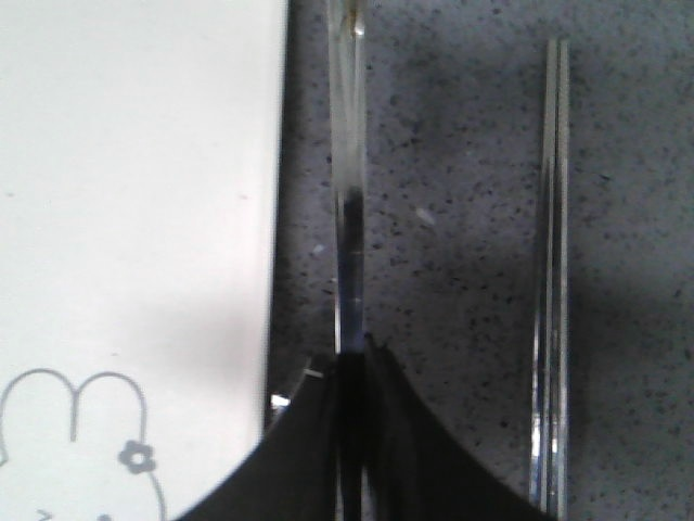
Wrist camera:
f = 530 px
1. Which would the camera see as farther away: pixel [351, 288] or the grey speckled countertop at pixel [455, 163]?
grey speckled countertop at pixel [455, 163]
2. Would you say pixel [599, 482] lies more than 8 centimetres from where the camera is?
Yep
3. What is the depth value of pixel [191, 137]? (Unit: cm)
17.6
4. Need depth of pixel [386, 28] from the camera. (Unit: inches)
7.0
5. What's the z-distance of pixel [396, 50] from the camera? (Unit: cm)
17.9
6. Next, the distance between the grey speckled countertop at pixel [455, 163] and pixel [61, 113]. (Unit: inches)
5.1
